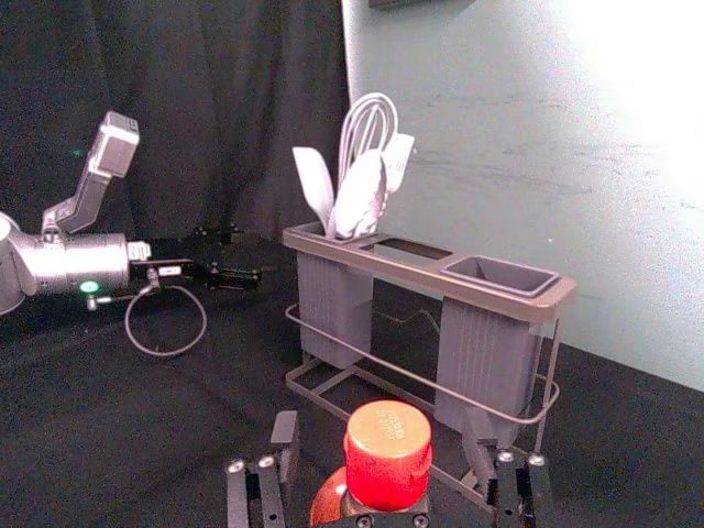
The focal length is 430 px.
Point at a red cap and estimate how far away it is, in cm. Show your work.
Location: (387, 439)
Opposite edges: (347, 455), (431, 455)
Size in the image = 431 - 347 = 84 px
Physical size: about 2.9 cm
Depth = focal length * physical size / size in the image = 430 * 2.9 / 84 = 14.8 cm
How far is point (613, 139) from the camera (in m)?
0.686
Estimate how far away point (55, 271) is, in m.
0.397
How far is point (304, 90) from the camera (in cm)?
96.7
